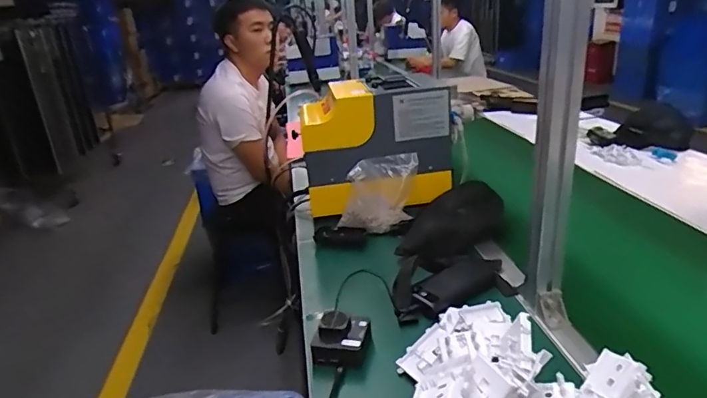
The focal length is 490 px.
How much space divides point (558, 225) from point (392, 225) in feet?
1.220

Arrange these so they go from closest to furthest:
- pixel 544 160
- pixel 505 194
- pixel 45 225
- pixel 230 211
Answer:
pixel 544 160, pixel 230 211, pixel 505 194, pixel 45 225

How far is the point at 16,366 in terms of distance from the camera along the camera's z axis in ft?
5.837

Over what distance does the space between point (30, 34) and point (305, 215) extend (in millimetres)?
1915

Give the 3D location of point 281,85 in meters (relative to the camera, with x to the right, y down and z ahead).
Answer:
(-0.413, -0.656, 2.815)

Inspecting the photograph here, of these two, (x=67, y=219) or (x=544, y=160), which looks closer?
(x=544, y=160)

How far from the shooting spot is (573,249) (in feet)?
3.422

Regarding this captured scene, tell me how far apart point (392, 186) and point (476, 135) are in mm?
1136

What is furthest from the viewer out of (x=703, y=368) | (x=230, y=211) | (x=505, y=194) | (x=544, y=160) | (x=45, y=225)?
(x=45, y=225)

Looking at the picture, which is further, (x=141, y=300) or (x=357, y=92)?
(x=141, y=300)

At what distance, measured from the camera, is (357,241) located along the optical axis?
1.002 meters

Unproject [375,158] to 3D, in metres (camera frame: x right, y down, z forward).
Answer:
(0.047, -0.086, 1.024)

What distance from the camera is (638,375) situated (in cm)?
52.0

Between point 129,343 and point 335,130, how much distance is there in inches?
57.78

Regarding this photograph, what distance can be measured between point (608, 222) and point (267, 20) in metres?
1.109

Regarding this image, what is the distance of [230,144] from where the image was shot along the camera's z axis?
1.544m

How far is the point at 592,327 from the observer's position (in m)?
1.042

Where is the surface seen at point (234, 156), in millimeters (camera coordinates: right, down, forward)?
(-383, -138, 1562)

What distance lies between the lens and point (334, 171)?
3.443 feet

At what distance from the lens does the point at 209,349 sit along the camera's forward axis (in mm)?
1708

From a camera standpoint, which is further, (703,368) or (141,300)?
(141,300)

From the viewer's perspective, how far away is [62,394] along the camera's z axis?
178.3cm

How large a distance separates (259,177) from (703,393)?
4.213 feet
